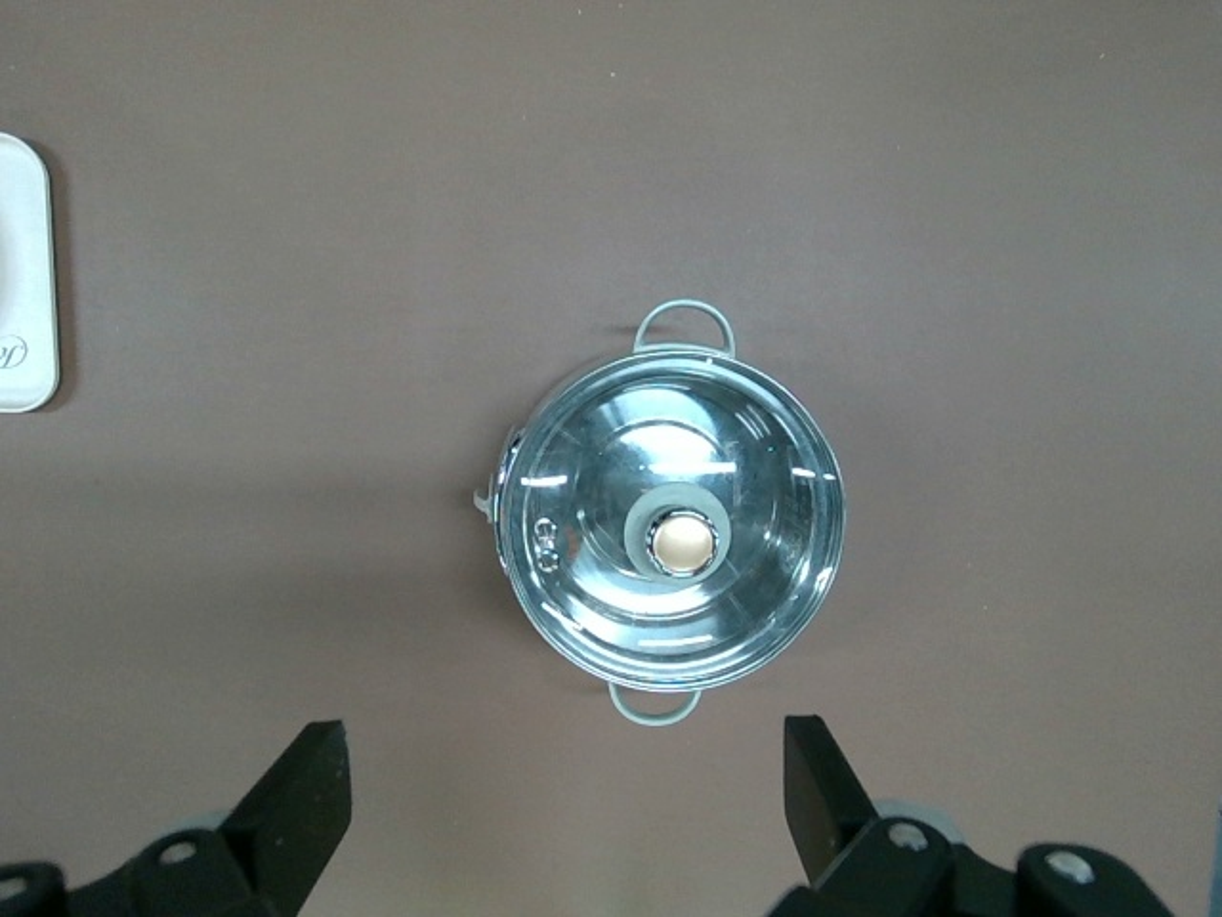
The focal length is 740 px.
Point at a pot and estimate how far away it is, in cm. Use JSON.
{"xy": [663, 505], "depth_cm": 48.1}
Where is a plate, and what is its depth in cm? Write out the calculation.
Position in the image: (27, 262)
Edges: (29, 148), (29, 409)
Apparent span = 409 - 148 = 261 px
True span ≈ 20.9 cm
Depth = focal length * true span / apparent span = 740 * 20.9 / 261 = 59.3 cm
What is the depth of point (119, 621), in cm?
63.6
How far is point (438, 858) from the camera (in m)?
0.673
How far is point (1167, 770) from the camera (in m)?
0.697
